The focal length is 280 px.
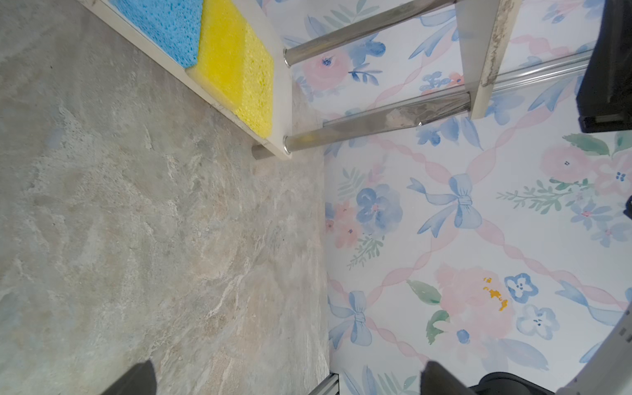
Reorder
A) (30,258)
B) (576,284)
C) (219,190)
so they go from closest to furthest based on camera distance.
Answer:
(30,258), (219,190), (576,284)

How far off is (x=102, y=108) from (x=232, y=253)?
0.778 ft

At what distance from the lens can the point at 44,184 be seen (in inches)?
7.90

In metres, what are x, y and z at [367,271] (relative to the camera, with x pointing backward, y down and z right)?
(-0.832, 0.211, 0.150)

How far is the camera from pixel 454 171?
2.687ft

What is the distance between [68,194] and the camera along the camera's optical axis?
215 mm

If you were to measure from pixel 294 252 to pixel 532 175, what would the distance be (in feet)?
2.029

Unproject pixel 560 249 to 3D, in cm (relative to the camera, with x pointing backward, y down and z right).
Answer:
(-68.9, 11.5, 55.2)

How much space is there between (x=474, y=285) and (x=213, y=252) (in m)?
0.661

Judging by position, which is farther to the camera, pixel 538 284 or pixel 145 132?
pixel 538 284

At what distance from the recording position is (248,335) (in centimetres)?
42.1

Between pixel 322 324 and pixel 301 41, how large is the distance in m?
0.649

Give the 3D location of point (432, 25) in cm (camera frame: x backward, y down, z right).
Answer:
(-65.7, -34.4, 24.6)

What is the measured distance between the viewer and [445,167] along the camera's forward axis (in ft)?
2.729

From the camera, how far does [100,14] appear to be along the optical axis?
21.1 centimetres

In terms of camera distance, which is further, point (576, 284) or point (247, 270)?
point (576, 284)

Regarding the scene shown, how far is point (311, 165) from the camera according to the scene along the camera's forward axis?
77.8 cm

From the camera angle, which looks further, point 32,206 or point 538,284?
point 538,284

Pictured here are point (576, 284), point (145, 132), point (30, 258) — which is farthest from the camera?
point (576, 284)

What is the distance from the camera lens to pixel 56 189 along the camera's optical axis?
20.7cm

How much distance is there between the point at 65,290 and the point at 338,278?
729 mm

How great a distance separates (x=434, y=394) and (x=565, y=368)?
787 millimetres

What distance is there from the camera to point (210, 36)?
0.292 meters
